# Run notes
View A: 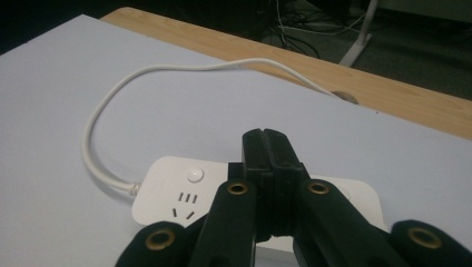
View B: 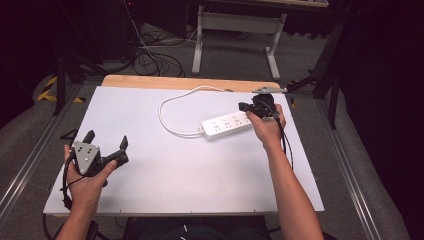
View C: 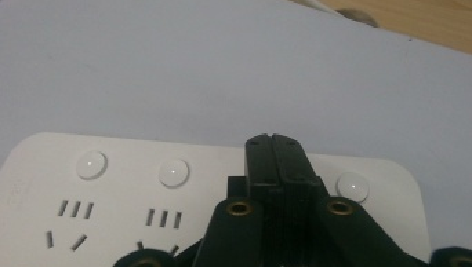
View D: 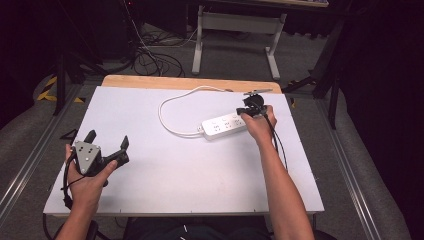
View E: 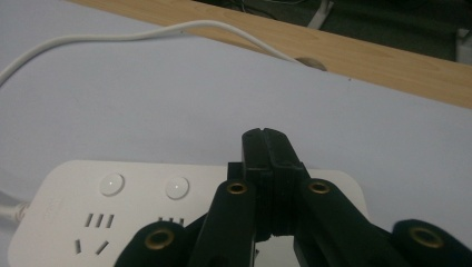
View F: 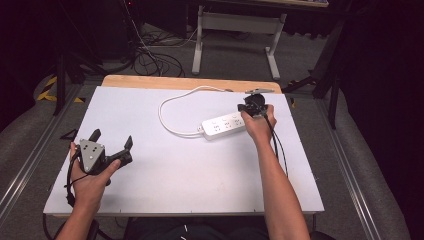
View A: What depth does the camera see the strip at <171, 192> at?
0.210 metres
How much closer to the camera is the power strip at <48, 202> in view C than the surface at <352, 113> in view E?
0.081 metres
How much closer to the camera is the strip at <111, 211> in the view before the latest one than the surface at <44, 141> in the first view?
0.157 metres
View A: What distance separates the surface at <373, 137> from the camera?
0.270 metres
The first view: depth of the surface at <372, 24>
1.627 metres
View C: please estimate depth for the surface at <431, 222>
0.157 metres
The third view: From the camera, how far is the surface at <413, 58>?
0.213 metres
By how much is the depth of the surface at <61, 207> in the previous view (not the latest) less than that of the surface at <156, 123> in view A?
0.160 metres
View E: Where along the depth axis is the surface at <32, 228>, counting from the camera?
0.137 metres
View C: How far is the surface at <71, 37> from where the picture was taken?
0.238 metres
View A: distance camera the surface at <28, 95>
0.357 metres
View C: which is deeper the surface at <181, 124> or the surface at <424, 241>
the surface at <181, 124>
